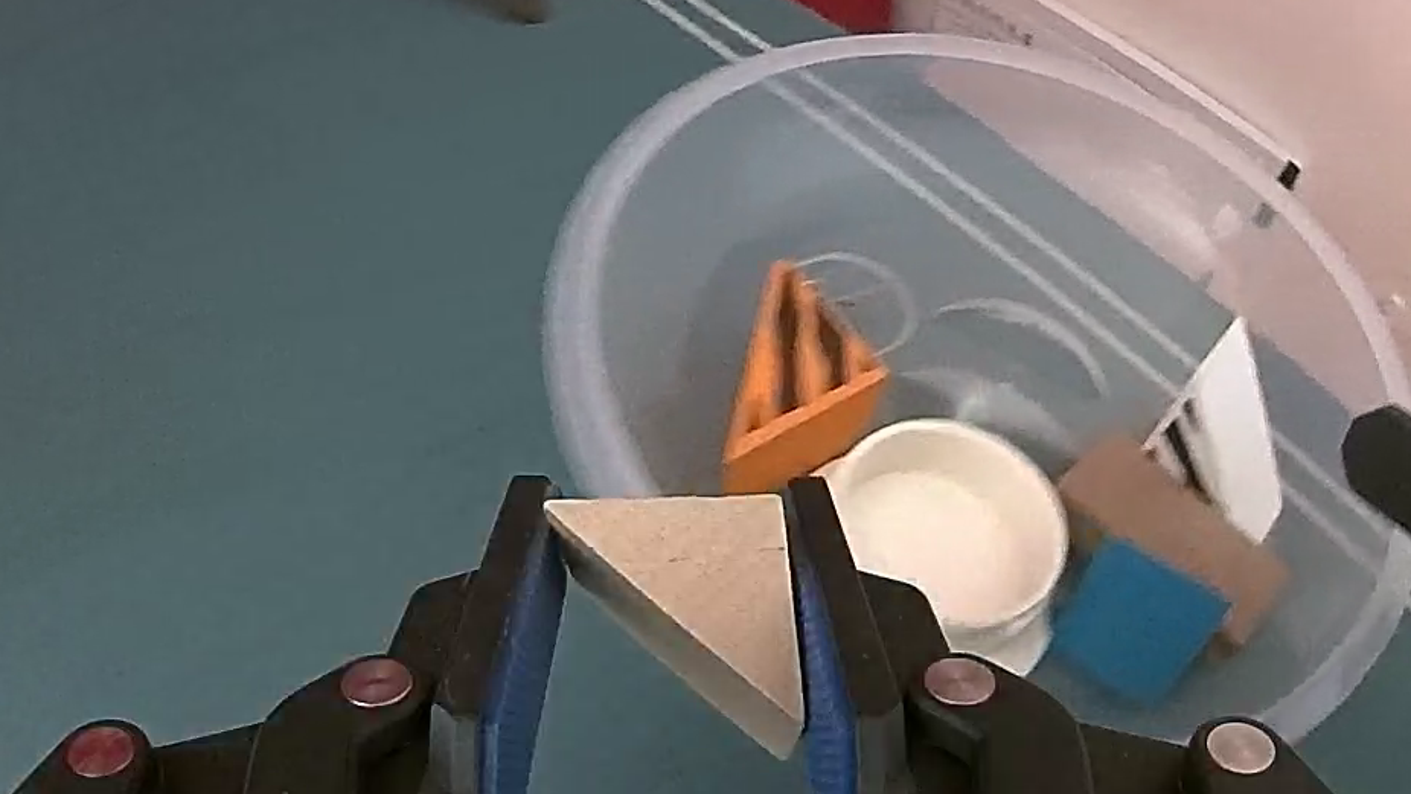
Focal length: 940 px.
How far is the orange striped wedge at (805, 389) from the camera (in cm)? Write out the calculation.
Physical size ≈ 3.0 cm
Opposite edges: (741, 373), (877, 407)
Apparent size = √((877 - 741)² + (407 - 373)²) = 140 px
Distance = focal length · physical size / apparent size = 940 · 3.0 / 140 = 20.1 cm
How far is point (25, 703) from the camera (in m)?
0.153
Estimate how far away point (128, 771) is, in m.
0.062
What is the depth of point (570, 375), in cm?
18.7
